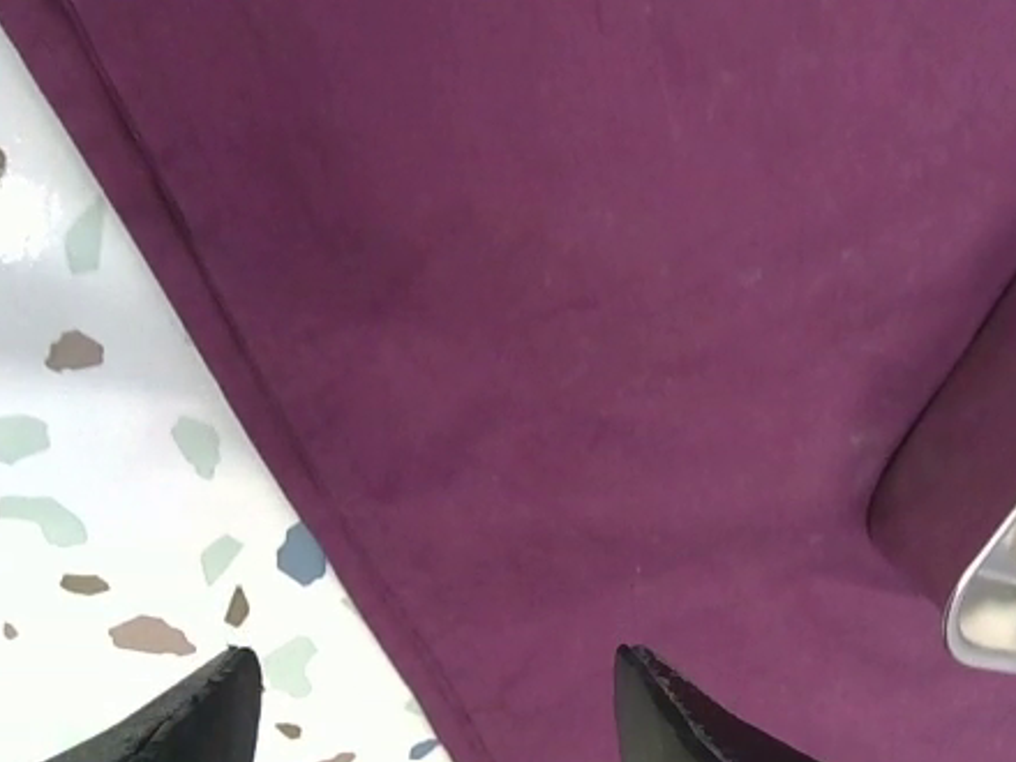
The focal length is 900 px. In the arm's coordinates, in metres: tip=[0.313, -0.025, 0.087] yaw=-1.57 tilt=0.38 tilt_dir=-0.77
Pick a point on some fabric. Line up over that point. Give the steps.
Fabric: pixel (578, 264)
Where the gripper would land: (364, 446)
Gap right in the image ≈ 0.050 m
Gap up in the image ≈ 0.039 m
Image right, in the arm's axes = (cos(yaw), sin(yaw)) = (cos(-1.57), sin(-1.57)) = (0.001, -1.000)
Image up, in the arm's axes = (-sin(yaw), cos(yaw)) = (1.000, 0.001)
Move = gap right × image right + gap up × image up = 0.050 × (0.001, -1.000) + 0.039 × (1.000, 0.001) = (0.039, -0.050) m
Target = tip + move = (0.313, -0.025) + (0.039, -0.050) = (0.352, -0.075) m
Distance to move = √(0.039² + (-0.050)²) = 0.063 m
Already lined up (within 0.02 m)? 0.063 ≥ 0.02, so no
